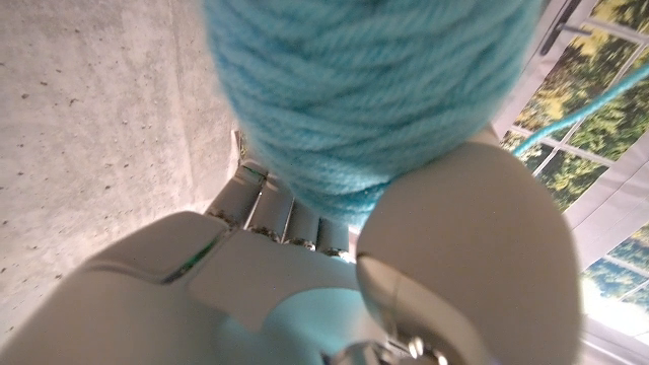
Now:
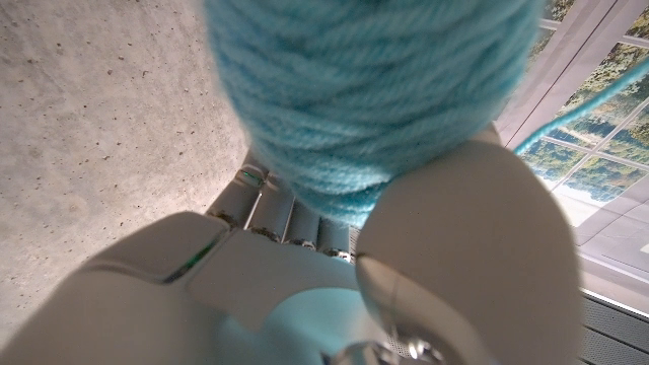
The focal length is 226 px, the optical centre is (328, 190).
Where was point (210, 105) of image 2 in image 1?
[153, 139]
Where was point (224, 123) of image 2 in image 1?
[168, 157]
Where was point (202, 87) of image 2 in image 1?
[145, 121]
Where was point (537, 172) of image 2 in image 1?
hidden
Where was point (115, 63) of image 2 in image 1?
[33, 87]
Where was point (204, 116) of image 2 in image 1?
[143, 149]
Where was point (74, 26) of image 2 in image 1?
out of view
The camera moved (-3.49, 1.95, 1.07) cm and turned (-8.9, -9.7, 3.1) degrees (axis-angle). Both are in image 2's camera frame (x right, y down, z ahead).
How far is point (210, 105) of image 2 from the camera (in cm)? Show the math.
Same point in image 1: (153, 139)
Lens distortion: small, but non-square pixels can throw off triangulation
Estimated depth ~ 60.5 cm
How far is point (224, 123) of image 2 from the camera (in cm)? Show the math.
Same point in image 1: (168, 157)
Lens distortion: small
Corrected for the turn = (168, 157) rotated by (8.9, 9.7, -3.1) degrees = (214, 132)
Parallax in x = 214 - 224 = -10 px
Pixels from centre = 214 - 328 = -114 px
Depth = (focal length * move right - pixels from centre * move ahead) / parallax = (226 * (-3.49) - (-114) * 1.07) / (-10) = (-788.74 - (-121.98)) / (-10) = -666.76 / (-10) = 66.7 cm
